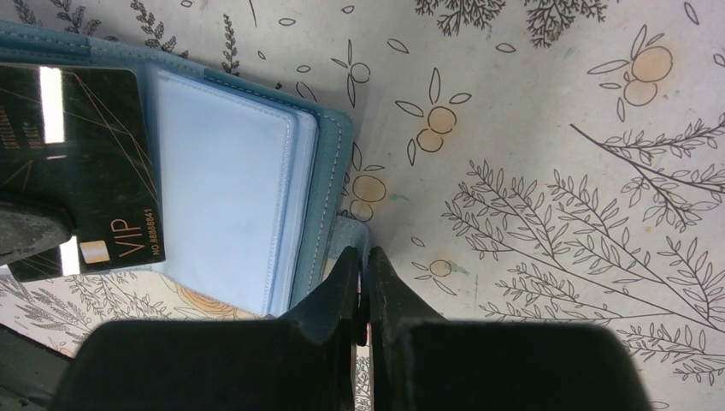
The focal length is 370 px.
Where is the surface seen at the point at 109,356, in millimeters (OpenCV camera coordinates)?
(-22, 13, 32)

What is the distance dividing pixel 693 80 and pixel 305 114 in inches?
4.54

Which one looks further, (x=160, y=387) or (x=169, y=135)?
(x=169, y=135)

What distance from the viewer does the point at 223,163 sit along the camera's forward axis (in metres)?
0.135

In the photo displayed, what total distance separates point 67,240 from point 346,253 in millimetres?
108

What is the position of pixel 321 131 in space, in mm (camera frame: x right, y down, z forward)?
(-16, -27, 128)

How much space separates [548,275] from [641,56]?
77mm

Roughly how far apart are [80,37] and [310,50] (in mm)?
84

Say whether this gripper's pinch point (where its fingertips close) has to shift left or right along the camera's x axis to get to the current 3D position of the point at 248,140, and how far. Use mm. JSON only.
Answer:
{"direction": "left", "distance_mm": 40}

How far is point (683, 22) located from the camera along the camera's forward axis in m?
0.100

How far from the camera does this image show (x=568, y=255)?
0.134 m

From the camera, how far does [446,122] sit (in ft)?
0.408

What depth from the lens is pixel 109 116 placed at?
131 mm

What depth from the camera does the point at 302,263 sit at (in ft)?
0.490

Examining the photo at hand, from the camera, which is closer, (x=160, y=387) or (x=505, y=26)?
(x=160, y=387)

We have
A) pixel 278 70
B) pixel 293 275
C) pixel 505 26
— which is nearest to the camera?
pixel 505 26

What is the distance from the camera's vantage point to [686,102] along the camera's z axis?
10.7 centimetres

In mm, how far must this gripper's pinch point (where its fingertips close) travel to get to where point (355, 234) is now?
9

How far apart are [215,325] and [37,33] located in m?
0.159

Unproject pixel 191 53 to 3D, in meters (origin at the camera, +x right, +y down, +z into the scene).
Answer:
(-0.064, -0.057, 0.134)

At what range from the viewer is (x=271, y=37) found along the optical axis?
4.93 inches

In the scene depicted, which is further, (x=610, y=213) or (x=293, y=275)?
(x=293, y=275)

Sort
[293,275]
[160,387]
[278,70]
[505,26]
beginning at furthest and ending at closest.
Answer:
[293,275] > [278,70] > [505,26] > [160,387]

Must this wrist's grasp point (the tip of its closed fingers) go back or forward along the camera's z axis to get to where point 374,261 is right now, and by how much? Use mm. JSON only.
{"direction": "back", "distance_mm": 26}

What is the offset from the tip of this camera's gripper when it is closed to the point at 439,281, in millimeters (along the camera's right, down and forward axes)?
(31, 11, 1)

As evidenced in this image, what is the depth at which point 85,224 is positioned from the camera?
14.5 cm

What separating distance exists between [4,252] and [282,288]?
98 millimetres
